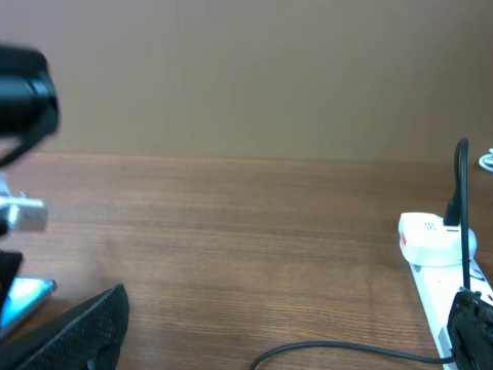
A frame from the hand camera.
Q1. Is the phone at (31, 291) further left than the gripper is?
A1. Yes.

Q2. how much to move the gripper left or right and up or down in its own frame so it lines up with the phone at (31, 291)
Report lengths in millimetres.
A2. 250 to the left, 155 down

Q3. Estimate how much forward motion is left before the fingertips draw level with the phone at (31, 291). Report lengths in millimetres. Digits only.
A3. 173

